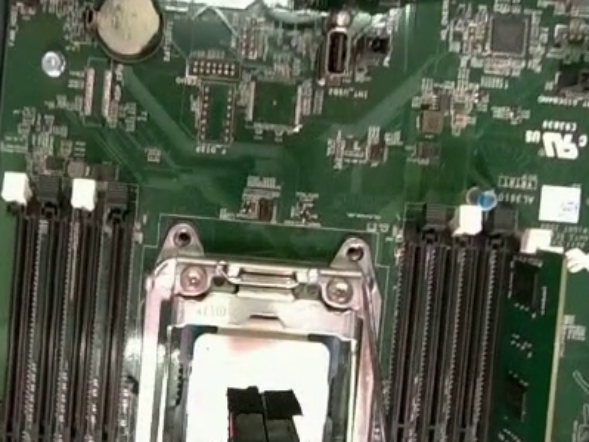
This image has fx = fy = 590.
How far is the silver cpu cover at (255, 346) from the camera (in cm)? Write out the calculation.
Actual span ≈ 7.5 cm
Edges: (144, 339), (377, 354)
Span in pixels = √((377 - 144)² + (354 - 339)²) = 233 px
Depth = focal length · actual span / span in pixels = 590 · 7.5 / 233 = 19.0 cm
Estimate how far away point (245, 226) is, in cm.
18.9
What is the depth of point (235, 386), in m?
0.18
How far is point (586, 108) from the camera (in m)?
0.19
